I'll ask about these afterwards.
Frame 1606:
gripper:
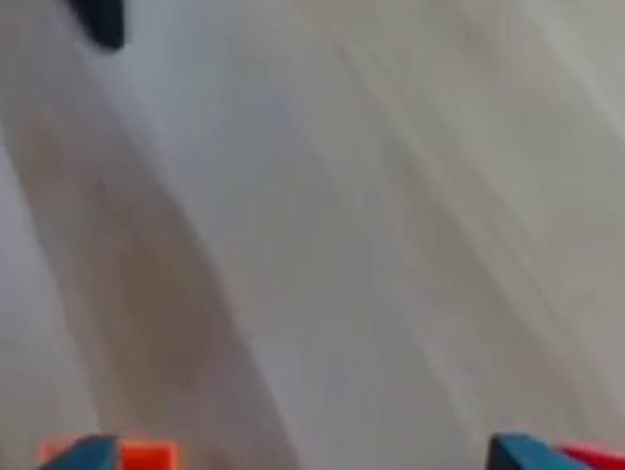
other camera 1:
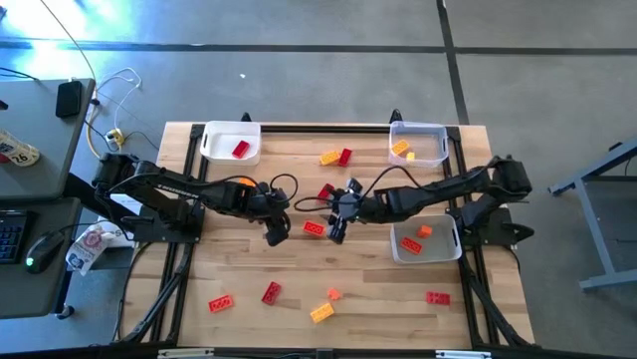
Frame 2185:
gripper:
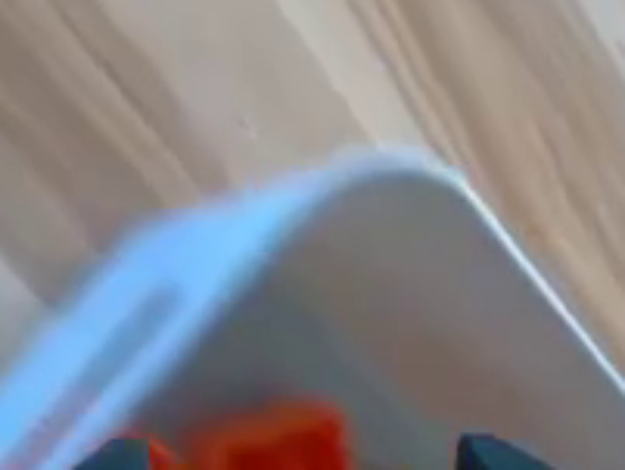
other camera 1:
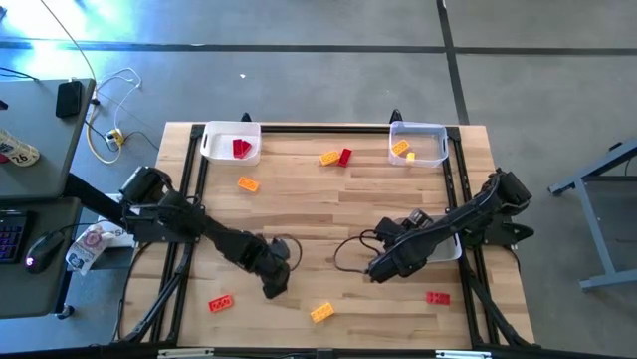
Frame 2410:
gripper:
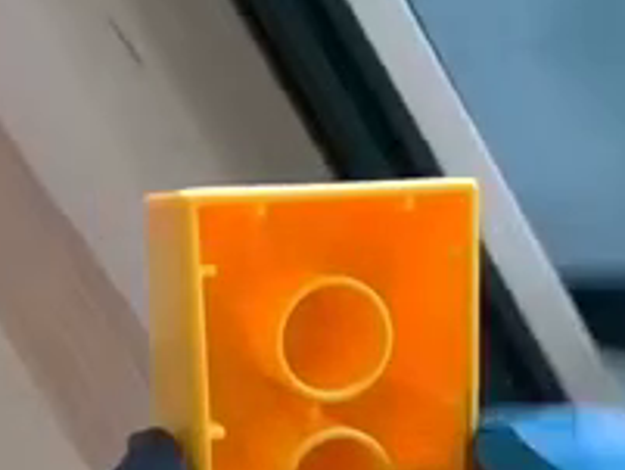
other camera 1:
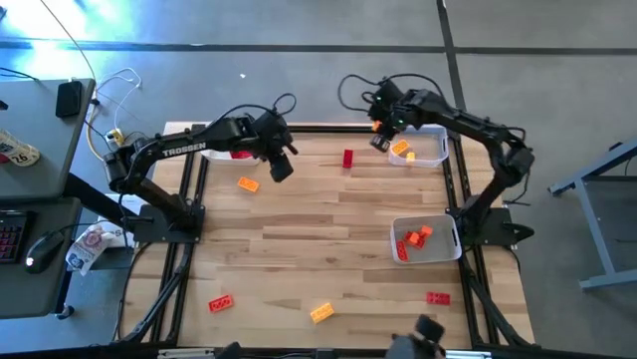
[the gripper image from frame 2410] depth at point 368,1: 27.4 cm.
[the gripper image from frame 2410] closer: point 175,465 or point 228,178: Point 175,465.
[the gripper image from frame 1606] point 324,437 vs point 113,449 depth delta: 16.0 cm.
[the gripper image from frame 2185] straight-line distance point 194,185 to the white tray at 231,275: 8.5 cm.
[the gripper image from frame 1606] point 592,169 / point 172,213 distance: 13.0 cm.
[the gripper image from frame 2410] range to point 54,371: 25.4 cm.
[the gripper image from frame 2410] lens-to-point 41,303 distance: 25.4 cm.
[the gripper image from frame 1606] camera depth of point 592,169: 32.1 cm.
